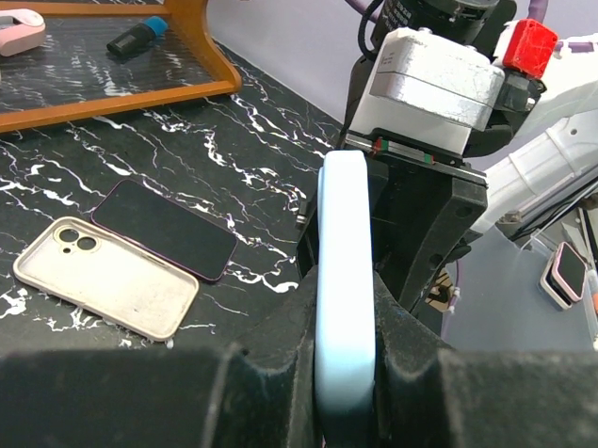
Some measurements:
0.05m wide hole, the beige case @ (113, 279) pass or not
Answer yes or no. no
From where this photo was taken, how far away is the beige case @ (113, 279)? 0.397m
Work out how long the purple phone @ (135, 213) is. 0.146m
How far away does the purple phone @ (135, 213) sit from the point where this was shot? 0.445m
